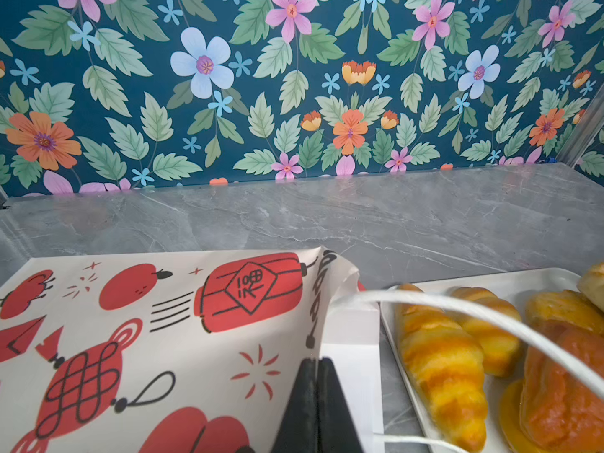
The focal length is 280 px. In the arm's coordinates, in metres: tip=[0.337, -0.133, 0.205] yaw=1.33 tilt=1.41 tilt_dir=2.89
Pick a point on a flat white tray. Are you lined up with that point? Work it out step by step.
Flat white tray: at (510, 287)
Where the gripper would land if it went straight down: below the image
Gap right in the image ≈ 0.275 m
Gap up in the image ≈ 0.199 m
Image right, in the arm's axes = (cos(yaw), sin(yaw)) = (cos(1.33), sin(1.33)) = (0.238, 0.971)
Image up, in the arm's axes = (-sin(yaw), cos(yaw)) = (-0.971, 0.238)
Move = gap right × image right + gap up × image up = 0.275 × (0.238, 0.971) + 0.199 × (-0.971, 0.238) = (-0.128, 0.314) m
New position = tip + move = (0.337, -0.133) + (-0.128, 0.314) = (0.209, 0.181) m
Distance to move = √((-0.128)² + 0.314²) = 0.339 m
Lined up (within 0.02 m)? 0.339 ≥ 0.02, so no
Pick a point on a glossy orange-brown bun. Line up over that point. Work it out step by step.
Glossy orange-brown bun: at (562, 403)
Where the gripper would land if it went straight down: below the image
Gap right in the image ≈ 0.194 m
Gap up in the image ≈ 0.044 m
Image right, in the arm's axes = (cos(yaw), sin(yaw)) = (cos(1.33), sin(1.33)) = (0.238, 0.971)
Image up, in the arm's axes = (-sin(yaw), cos(yaw)) = (-0.971, 0.238)
Move = gap right × image right + gap up × image up = 0.194 × (0.238, 0.971) + 0.044 × (-0.971, 0.238) = (0.003, 0.199) m
New position = tip + move = (0.337, -0.133) + (0.003, 0.199) = (0.340, 0.066) m
Distance to move = √(0.003² + 0.199²) = 0.199 m
Already lined up (within 0.02 m)? 0.199 ≥ 0.02, so no
